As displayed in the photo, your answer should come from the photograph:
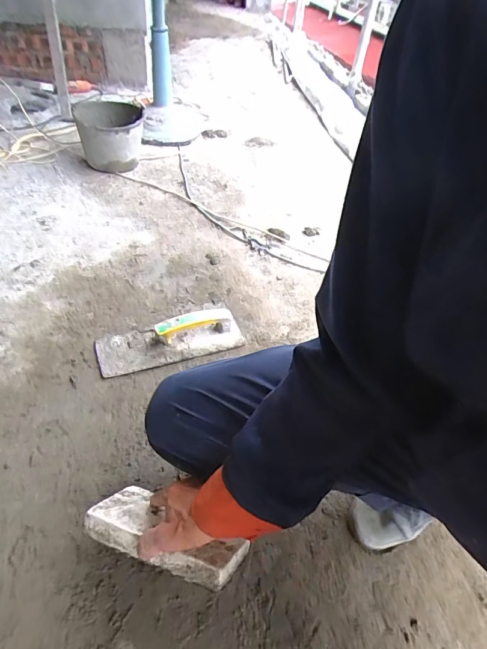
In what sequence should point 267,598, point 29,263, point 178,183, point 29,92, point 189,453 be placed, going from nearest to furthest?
point 189,453 < point 267,598 < point 29,263 < point 178,183 < point 29,92

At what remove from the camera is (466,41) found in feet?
0.49

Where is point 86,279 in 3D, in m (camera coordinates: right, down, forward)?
(-0.386, -0.110, 0.976)

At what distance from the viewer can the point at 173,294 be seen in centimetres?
95.2

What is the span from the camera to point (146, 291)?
949 millimetres

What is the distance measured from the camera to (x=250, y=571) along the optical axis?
54.4 cm

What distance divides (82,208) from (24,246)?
0.24 m

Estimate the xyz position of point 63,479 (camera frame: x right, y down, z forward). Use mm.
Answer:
(-281, 241, 617)

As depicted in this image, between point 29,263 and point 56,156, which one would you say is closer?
point 29,263

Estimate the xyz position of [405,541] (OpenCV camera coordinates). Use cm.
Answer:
(23.7, 31.8, 58.0)

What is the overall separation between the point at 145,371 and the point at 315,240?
67.6cm

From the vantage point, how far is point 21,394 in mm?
724

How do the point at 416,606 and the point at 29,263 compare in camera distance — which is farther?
the point at 29,263

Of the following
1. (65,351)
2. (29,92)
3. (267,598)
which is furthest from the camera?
(29,92)

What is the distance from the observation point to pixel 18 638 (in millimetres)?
474

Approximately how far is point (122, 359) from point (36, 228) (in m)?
0.60

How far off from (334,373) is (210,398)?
7.30 inches

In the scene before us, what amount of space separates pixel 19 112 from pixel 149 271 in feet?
4.53

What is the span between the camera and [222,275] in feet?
3.39

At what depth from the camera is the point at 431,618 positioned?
0.53m

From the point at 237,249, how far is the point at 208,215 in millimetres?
192

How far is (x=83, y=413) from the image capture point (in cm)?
70.3
